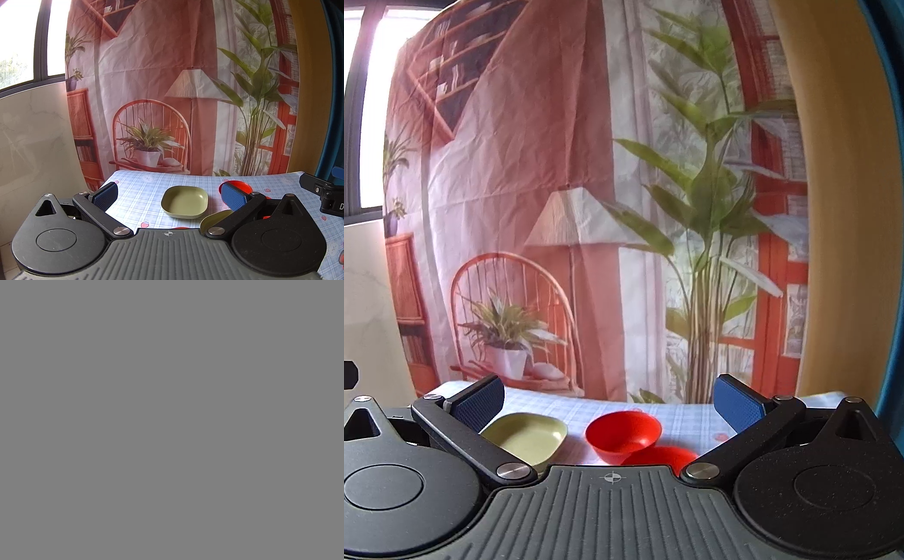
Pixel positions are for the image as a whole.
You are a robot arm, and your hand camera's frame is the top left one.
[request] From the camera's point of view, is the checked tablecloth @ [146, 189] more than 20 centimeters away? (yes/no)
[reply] yes
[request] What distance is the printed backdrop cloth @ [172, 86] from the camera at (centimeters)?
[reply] 63.5 centimeters
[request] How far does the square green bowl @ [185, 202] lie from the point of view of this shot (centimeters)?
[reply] 50.7 centimeters
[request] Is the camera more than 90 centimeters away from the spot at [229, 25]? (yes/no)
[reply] no
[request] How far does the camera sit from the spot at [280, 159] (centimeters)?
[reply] 61.6 centimeters
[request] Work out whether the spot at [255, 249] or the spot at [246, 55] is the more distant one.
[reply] the spot at [246, 55]
